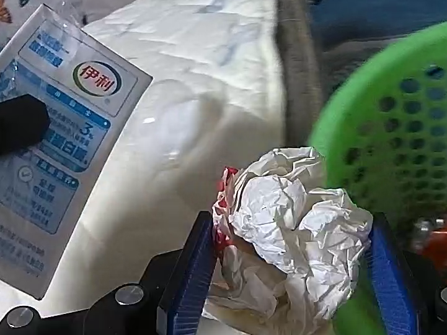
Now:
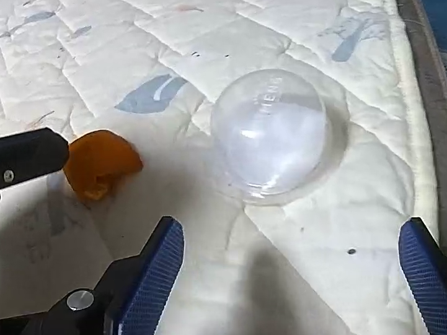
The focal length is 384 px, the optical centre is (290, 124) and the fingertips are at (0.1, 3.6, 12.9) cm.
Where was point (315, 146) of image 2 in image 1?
[197, 123]
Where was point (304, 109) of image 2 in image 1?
[188, 103]
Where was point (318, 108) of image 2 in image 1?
[197, 100]
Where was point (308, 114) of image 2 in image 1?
[190, 105]
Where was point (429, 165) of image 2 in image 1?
[281, 117]
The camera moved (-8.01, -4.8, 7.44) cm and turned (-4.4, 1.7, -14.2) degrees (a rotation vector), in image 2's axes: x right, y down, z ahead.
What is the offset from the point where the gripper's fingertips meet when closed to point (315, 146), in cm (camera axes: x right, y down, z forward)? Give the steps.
Match in image 1: (197, 123)
Lens distortion: small
Without the rotation = (197, 123) rotated by (4.4, -1.7, 14.2) degrees = (191, 69)
Parallax in x = 191 - 315 = -124 px
Pixels from centre = 191 - 290 = -99 px
Depth = (focal length × move right - pixels from centre × move ahead) / parallax = (384 × (-8.01) - (-99) × 7.44) / (-124) = (-3075.84 - (-736.56)) / (-124) = -2339.28 / (-124) = 18.9 cm
Right of the camera = (x - centre x) × depth / focal length = (315 - 290) × 18.9 / 384 = 1.2 cm
Down from the camera = (y - centre y) × depth / focal length = (146 - 124) × 18.9 / 384 = 1.1 cm
From the fingertips = (right, down, depth) - fingertips = (1.2, 1.1, 18.9) - (0.1, 3.6, 12.9) = (1.1, -2.5, 6.0) cm
Between the fingers? no
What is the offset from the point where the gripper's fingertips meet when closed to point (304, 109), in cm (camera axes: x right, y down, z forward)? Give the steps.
Match in image 1: (188, 103)
Lens distortion: small
Without the rotation = (188, 103) rotated by (4.4, -1.7, 14.2) degrees = (187, 47)
Parallax in x = 187 - 304 = -117 px
Pixels from centre = 187 - 290 = -103 px
Depth = (focal length × move right - pixels from centre × move ahead) / parallax = (384 × (-8.01) - (-103) × 7.44) / (-117) = (-3075.84 - (-766.32)) / (-117) = -2309.52 / (-117) = 19.7 cm
Right of the camera = (x - centre x) × depth / focal length = (304 - 290) × 19.7 / 384 = 0.7 cm
Down from the camera = (y - centre y) × depth / focal length = (109 - 124) × 19.7 / 384 = -0.8 cm
From the fingertips = (right, down, depth) - fingertips = (0.7, -0.8, 19.7) - (0.1, 3.6, 12.9) = (0.6, -4.4, 6.8) cm
Between the fingers? no
